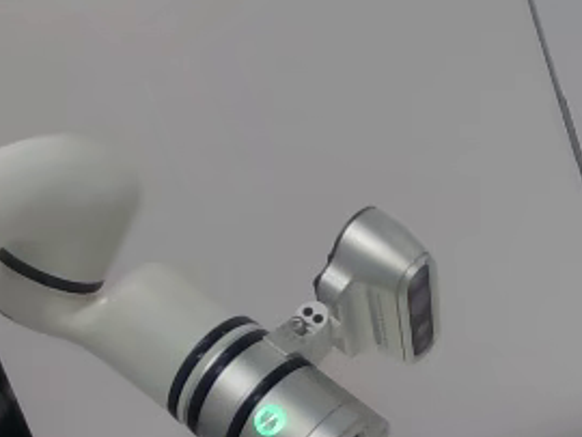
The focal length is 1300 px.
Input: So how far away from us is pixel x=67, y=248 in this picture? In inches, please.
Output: 23.2
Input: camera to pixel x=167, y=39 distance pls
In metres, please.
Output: 0.822
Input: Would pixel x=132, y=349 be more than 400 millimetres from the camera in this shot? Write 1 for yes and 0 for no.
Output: 1
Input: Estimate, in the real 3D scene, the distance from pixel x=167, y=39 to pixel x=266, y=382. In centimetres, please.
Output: 32.6
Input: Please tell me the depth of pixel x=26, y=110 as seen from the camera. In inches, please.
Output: 32.4
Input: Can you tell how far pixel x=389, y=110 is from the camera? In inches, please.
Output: 33.1
